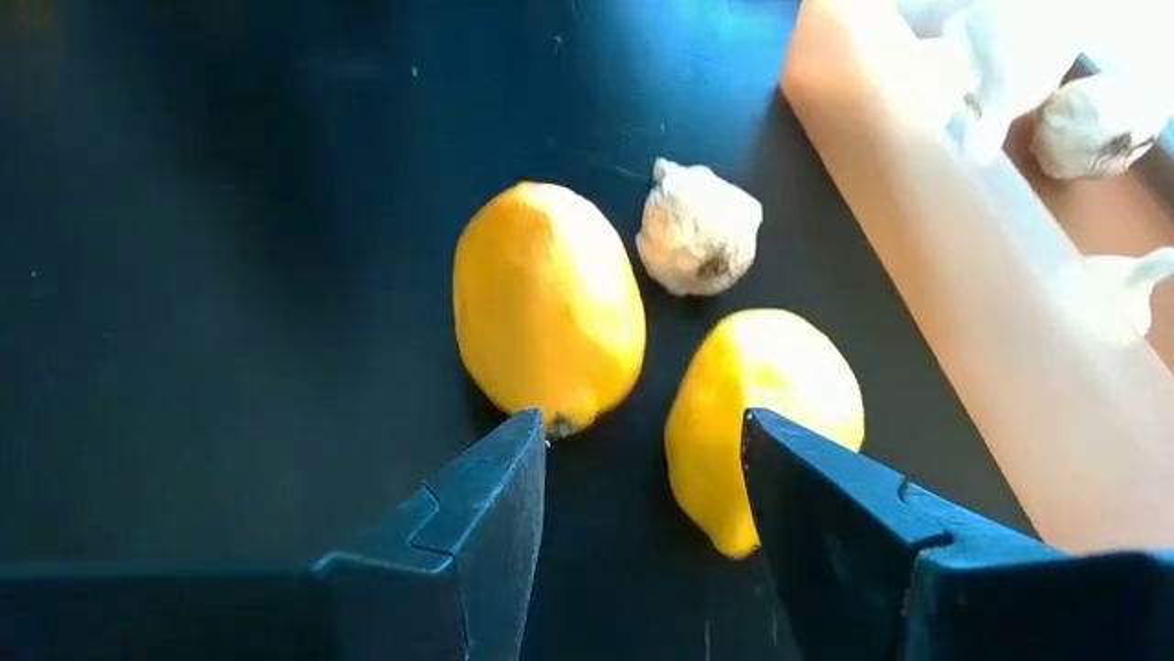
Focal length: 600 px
**How far from the camera would you say the garlic bulb located at (697,224) is (inches)?**
7.4

**would the garlic bulb located at (697,224) be more than 2.7 in across
Return a boolean.**
false

